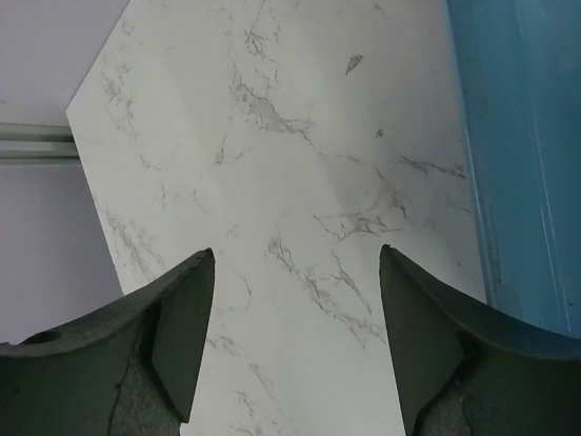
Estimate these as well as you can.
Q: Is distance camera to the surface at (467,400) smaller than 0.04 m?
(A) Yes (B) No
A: B
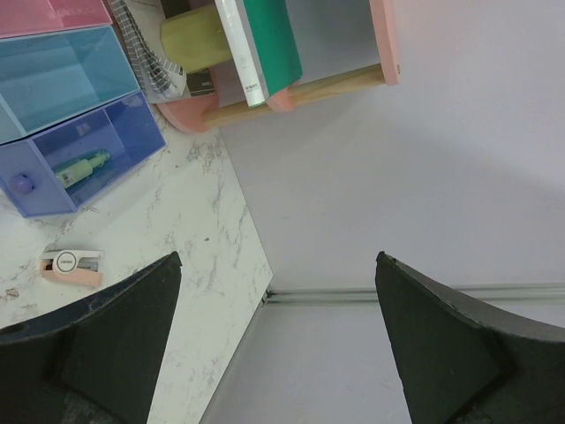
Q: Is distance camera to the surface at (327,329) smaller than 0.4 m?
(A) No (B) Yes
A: A
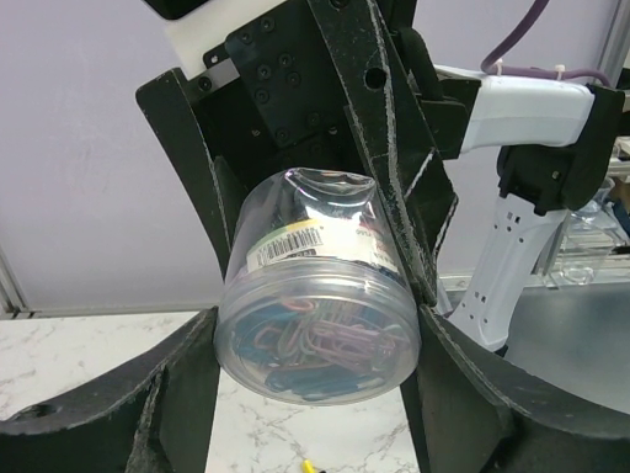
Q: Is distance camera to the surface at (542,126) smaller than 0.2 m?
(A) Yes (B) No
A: B
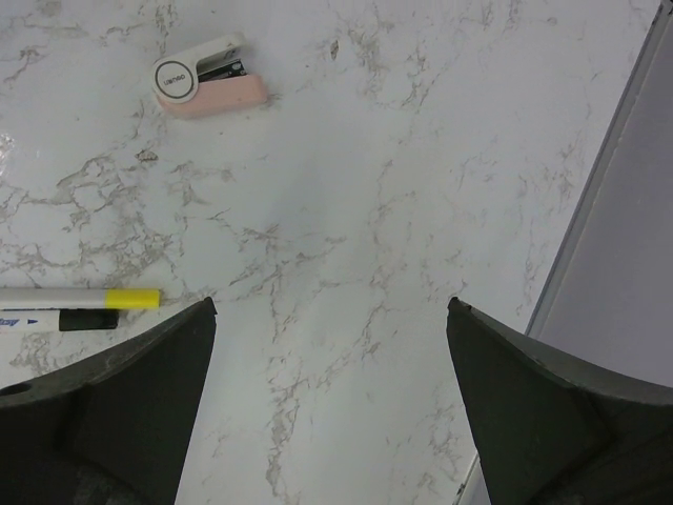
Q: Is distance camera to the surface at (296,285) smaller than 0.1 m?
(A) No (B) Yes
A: A
